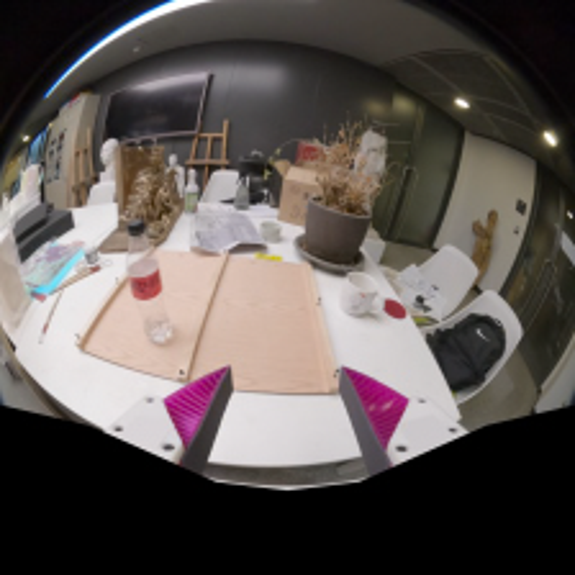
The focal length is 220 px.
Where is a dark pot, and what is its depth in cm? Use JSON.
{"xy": [332, 237], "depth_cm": 68.2}
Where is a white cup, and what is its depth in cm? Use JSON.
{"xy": [358, 296], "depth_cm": 53.0}
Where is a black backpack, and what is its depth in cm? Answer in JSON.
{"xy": [465, 352], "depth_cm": 69.8}
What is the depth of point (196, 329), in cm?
42.6
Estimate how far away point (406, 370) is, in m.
0.438
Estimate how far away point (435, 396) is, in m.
0.377
